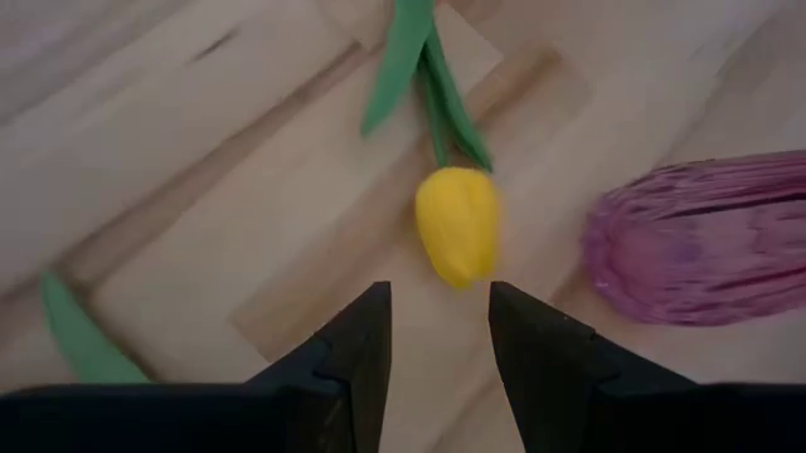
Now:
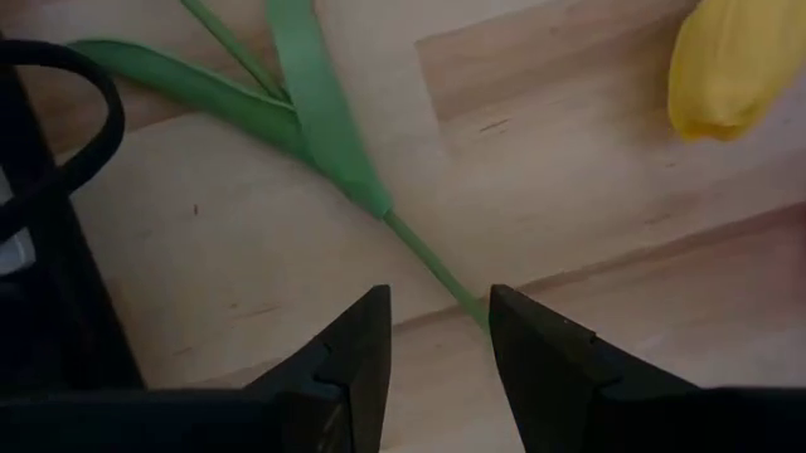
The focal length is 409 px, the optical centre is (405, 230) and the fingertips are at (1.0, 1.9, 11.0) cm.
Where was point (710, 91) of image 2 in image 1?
[452, 259]
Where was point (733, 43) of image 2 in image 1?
[447, 227]
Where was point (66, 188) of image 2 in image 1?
out of view
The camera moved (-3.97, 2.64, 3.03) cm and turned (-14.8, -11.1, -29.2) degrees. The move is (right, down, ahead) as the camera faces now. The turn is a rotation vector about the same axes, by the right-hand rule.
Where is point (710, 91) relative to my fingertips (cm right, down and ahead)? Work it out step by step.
Match in image 1: (452, 259)
Lens distortion: small
Corrected for the turn = (452, 259) rotated by (14.8, 11.1, 29.2) degrees = (538, 197)
Disparity in x = 538 − 710 = -172 px
Pixels from centre = 538 − 405 = 133 px
Depth = (focal length × move right − pixels from centre × move ahead) / disparity = (409 × (-3.97) − 133 × 3.03) / (-172) = (-1623.73 − 402.99) / (-172) = -2026.72 / (-172) = 11.8 cm
Right of the camera ≈ 9.0 cm
Down from the camera ≈ -4.0 cm
Offset = (right, down, depth) − fingertips = (9.0, -4.0, 11.8) − (1.0, 1.9, 11.0) = (8.0, -5.9, 0.8) cm
Is that point where the fingertips would close? no
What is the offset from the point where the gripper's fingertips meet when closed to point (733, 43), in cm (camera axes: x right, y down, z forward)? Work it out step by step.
Match in image 1: (447, 227)
Lens distortion: small
Corrected for the turn = (447, 227) rotated by (14.8, 11.1, 29.2) degrees = (553, 165)
Disparity in x = 553 − 733 = -180 px
Pixels from centre = 553 − 405 = 148 px
Depth = (focal length × move right − pixels from centre × move ahead) / disparity = (409 × (-3.97) − 148 × 3.03) / (-180) = (-1623.73 − 448.44) / (-180) = -2072.17 / (-180) = 11.5 cm
Right of the camera = (x − centre x) × depth / focal length = (733 − 405) × 11.5 / 409 = 9.2 cm
Down from the camera = (y − centre y) × depth / focal length = (43 − 230) × 11.5 / 409 = -5.3 cm
Offset = (right, down, depth) − fingertips = (9.2, -5.3, 11.5) − (1.0, 1.9, 11.0) = (8.2, -7.2, 0.5) cm
Is that point where the fingertips would close? no
